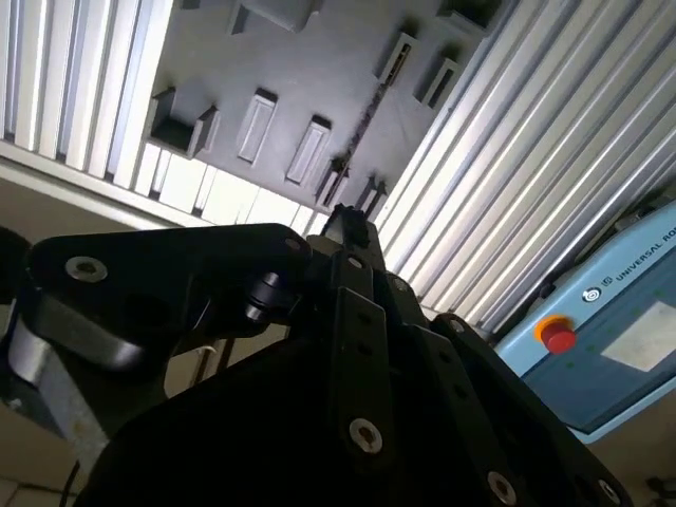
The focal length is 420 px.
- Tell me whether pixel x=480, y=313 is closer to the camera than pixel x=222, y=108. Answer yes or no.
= No.
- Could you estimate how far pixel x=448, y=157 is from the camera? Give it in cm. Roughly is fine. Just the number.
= 36
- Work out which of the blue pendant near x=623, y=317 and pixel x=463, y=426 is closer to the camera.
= pixel x=463, y=426
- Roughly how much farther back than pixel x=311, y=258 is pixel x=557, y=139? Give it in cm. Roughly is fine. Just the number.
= 24
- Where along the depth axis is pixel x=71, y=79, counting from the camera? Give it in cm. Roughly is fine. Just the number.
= 32
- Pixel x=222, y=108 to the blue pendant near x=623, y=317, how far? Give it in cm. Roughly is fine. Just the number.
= 42
